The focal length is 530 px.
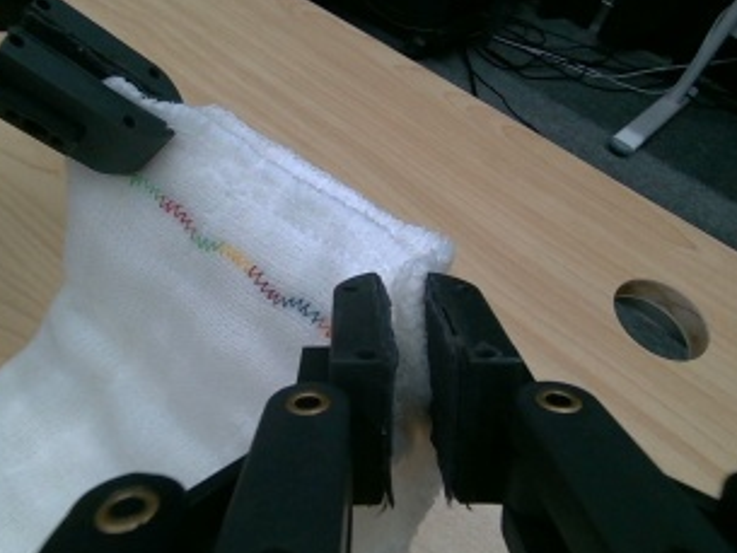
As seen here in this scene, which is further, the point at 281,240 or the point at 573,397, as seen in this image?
the point at 281,240

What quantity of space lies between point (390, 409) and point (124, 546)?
0.125 feet

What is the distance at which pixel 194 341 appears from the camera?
14.3cm

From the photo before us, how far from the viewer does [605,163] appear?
4.845 feet

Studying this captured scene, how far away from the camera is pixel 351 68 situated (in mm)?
367

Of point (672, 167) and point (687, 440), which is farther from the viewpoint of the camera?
point (672, 167)

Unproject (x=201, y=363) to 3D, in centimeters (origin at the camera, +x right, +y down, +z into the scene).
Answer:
(-4.6, 2.4, 14.4)

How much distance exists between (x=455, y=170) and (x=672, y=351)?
0.153 m

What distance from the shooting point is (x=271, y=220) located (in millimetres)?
116

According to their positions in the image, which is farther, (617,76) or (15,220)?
(617,76)

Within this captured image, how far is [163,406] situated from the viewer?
16.3 centimetres

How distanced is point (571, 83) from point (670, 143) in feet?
1.185

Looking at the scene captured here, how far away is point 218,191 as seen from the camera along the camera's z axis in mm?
125

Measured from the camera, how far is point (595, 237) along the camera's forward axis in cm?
30.2

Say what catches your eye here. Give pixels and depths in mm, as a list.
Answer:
- towel [211, 305]: 132 mm

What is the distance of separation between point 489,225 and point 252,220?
20.0 cm

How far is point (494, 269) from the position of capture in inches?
10.81

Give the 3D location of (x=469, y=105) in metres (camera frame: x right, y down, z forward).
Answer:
(0.070, -0.119, 0.366)
